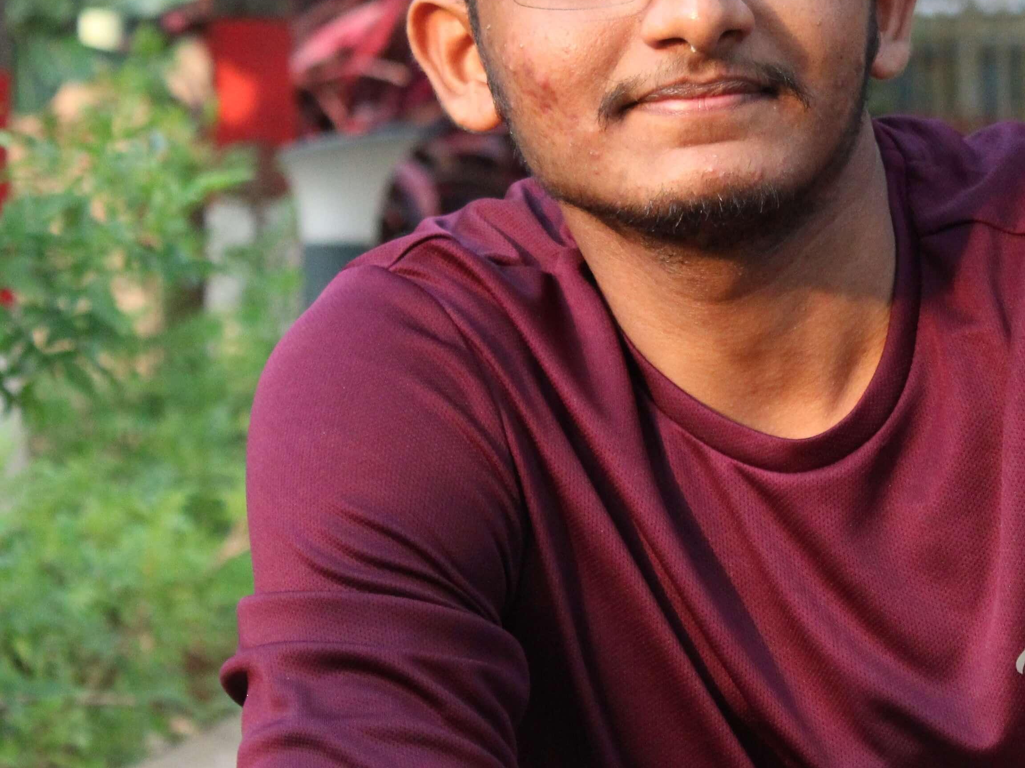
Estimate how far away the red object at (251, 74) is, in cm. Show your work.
Opposite edges: (248, 18), (256, 143)
Actual size: about 35.5 cm
Apparent size = sqrt((256 - 248)^2 + (143 - 18)^2) = 125 px
Focal length: about 2040 px
Distance = focal length * actual size / apparent size = 2040 * 35.5 / 125 = 579.4 cm
